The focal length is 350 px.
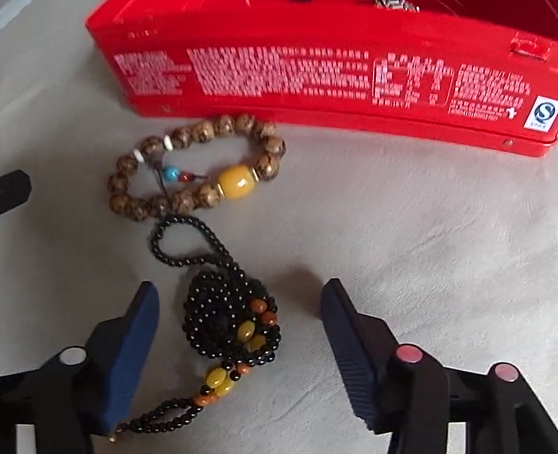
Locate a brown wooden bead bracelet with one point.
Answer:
[195, 167]

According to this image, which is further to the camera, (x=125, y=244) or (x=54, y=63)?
(x=54, y=63)

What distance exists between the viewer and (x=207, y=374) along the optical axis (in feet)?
0.377

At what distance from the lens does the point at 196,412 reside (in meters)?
0.113

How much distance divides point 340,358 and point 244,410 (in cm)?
4.4

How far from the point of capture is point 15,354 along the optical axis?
0.132 meters

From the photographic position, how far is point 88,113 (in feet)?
0.663

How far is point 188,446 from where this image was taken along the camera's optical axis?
11.1 cm

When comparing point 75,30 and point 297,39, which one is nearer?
point 297,39

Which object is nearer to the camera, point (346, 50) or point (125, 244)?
point (346, 50)

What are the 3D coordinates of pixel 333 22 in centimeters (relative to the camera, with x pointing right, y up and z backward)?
(2.2, 7.5, -11.4)

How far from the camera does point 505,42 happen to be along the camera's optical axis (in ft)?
0.323

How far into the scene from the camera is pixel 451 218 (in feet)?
0.453

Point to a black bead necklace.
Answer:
(232, 325)

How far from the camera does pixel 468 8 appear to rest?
206 millimetres

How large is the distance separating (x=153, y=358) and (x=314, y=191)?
0.098 meters

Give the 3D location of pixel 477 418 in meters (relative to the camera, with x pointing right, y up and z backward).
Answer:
(0.048, -0.046, -0.065)

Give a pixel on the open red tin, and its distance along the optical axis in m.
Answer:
(332, 82), 0.141 m

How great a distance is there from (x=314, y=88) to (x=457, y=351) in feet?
0.407

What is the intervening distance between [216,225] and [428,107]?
10.8 centimetres
